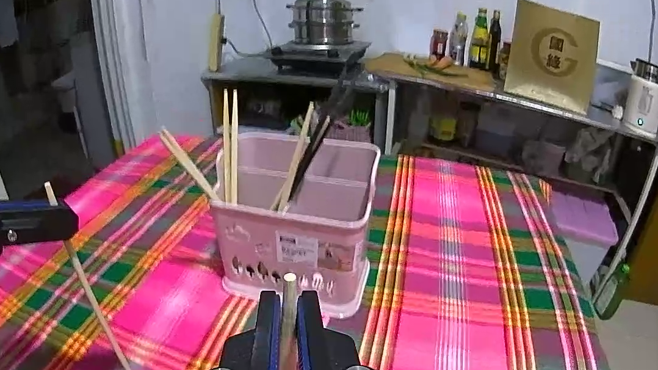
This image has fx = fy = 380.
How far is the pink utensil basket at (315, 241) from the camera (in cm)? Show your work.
Real span: about 14.0 cm
Edge pixels: (213, 215), (366, 231)
Span in the image = sqrt((366 - 213)^2 + (231 - 215)^2) = 154 px
Depth = focal length * real span / span in the image = 380 * 14.0 / 154 = 34.5 cm
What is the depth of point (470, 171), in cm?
60.6
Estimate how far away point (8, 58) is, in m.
2.085
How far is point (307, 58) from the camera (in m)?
1.256
